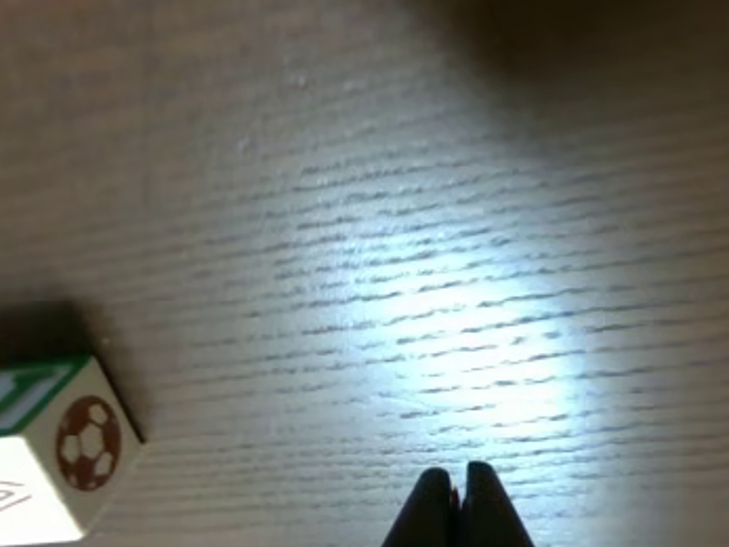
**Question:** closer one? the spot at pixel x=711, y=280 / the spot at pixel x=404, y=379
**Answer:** spot at pixel x=711, y=280

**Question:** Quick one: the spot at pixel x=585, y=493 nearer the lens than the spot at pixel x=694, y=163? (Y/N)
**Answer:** N

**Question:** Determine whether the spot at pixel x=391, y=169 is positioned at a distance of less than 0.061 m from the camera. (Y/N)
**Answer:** N

